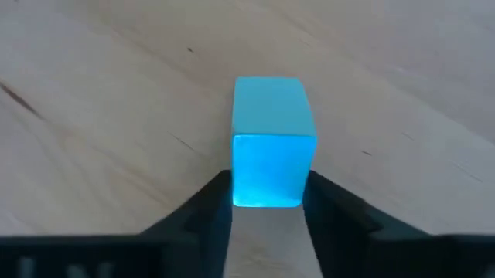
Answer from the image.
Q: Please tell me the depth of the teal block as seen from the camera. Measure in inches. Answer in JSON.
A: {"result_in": 3.3}
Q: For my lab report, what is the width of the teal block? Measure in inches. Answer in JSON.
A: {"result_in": 1.1}
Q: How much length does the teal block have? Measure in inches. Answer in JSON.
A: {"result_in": 2.2}
